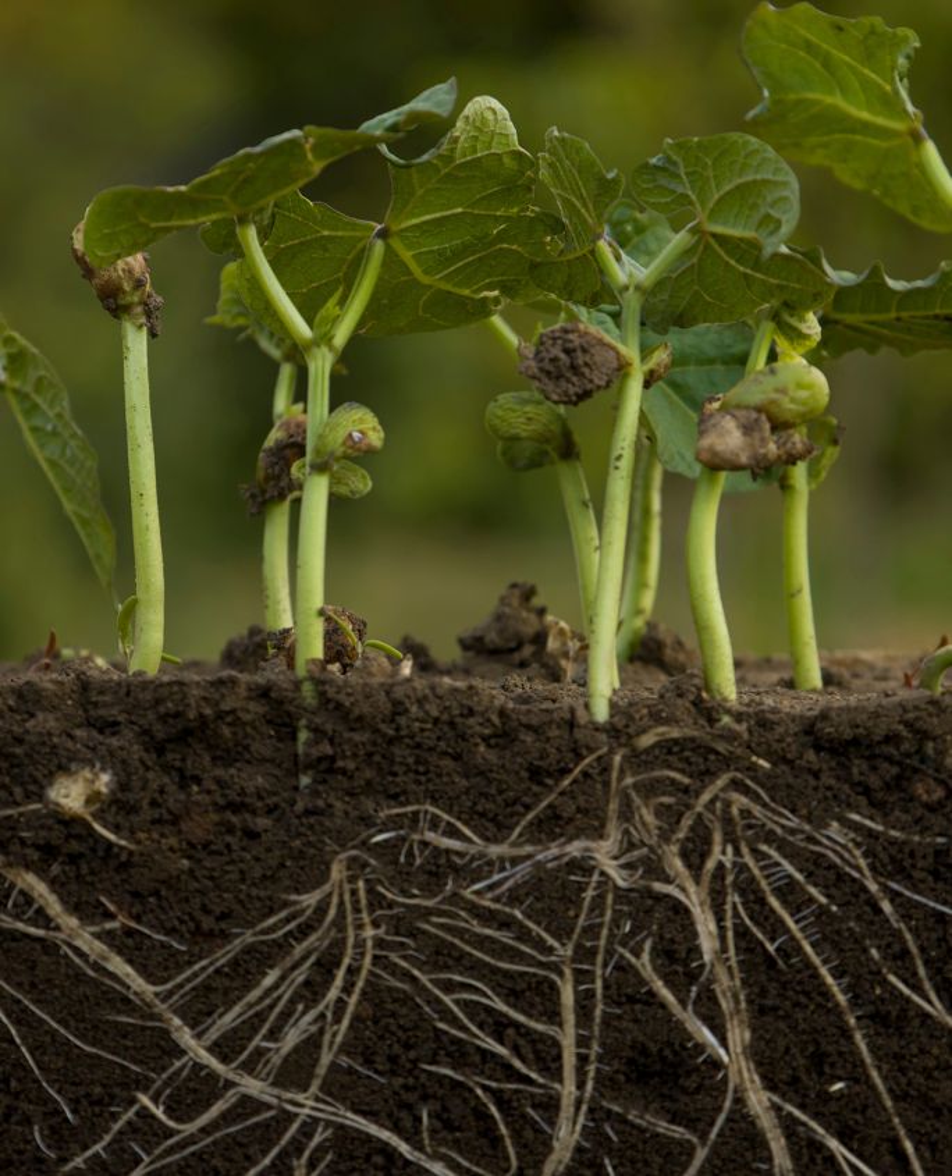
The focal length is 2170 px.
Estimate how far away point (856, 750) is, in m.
0.306
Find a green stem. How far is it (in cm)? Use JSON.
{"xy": [319, 476], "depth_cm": 31.6}
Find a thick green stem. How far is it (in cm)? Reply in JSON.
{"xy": [614, 519], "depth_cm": 31.7}
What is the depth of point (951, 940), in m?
0.307
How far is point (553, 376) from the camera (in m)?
0.318
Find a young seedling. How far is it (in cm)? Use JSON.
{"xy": [144, 494], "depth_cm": 33.4}
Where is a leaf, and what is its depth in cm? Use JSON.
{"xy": [241, 180], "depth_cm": 30.5}
